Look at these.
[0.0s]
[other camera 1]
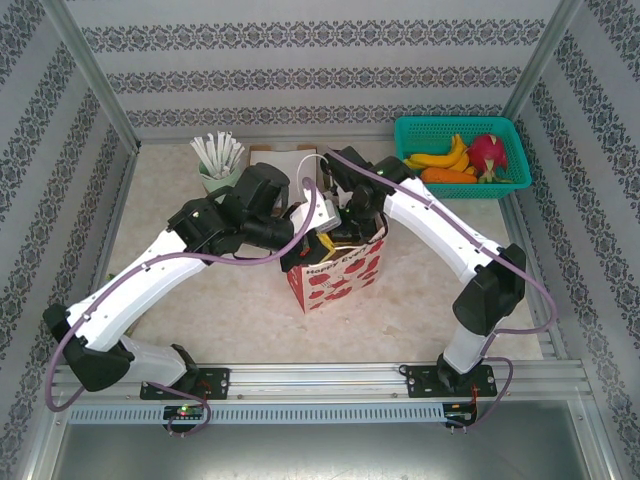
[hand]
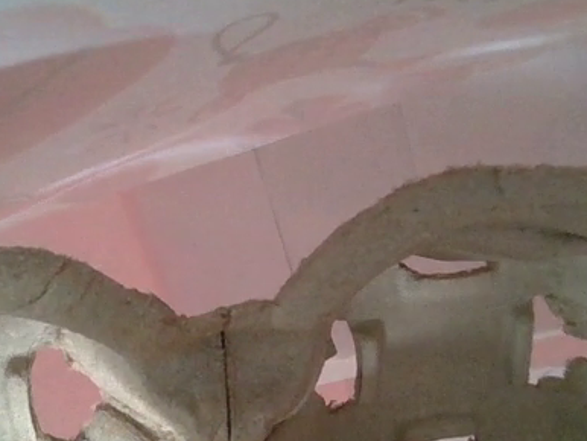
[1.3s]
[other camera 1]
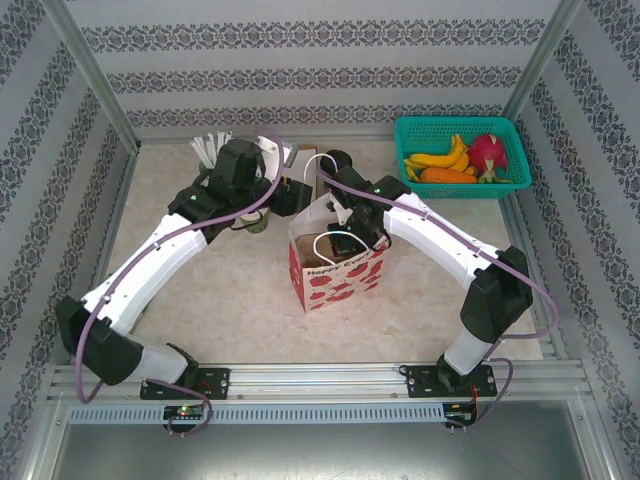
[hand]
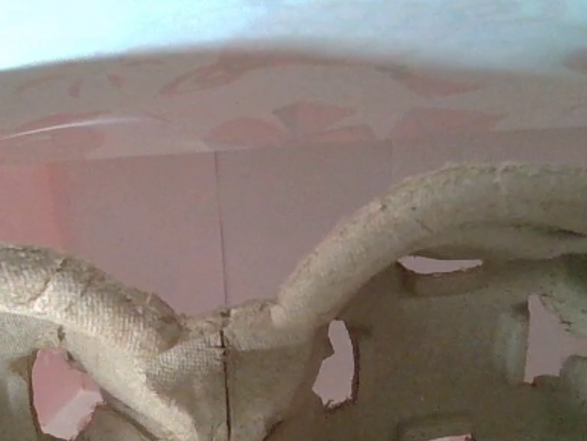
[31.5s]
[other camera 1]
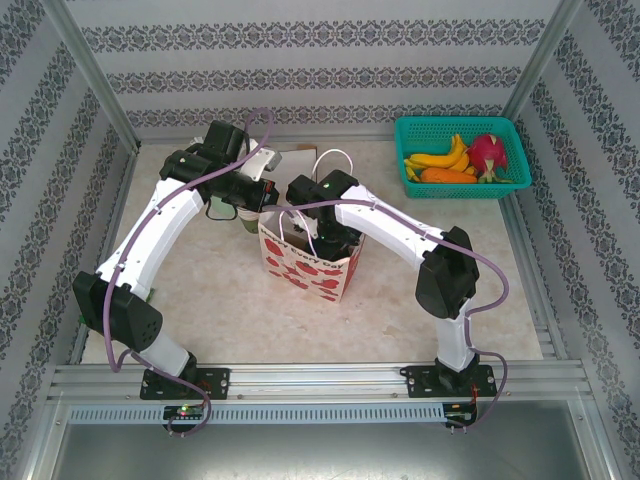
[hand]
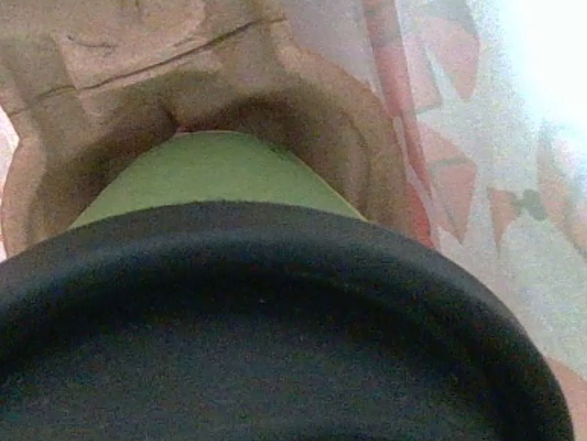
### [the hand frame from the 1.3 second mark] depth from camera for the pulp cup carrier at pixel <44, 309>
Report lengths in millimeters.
74

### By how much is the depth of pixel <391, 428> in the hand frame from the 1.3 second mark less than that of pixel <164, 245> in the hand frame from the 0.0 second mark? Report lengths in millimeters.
170

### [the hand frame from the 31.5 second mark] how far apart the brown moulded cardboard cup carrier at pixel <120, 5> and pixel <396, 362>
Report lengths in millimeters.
122

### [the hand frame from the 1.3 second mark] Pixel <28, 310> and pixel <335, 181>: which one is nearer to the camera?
pixel <28, 310>

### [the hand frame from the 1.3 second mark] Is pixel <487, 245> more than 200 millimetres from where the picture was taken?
No

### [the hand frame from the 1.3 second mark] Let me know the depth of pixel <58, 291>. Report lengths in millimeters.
72

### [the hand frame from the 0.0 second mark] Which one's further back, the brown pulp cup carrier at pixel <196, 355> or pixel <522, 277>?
pixel <522, 277>

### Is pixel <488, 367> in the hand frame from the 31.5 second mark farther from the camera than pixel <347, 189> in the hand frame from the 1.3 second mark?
No

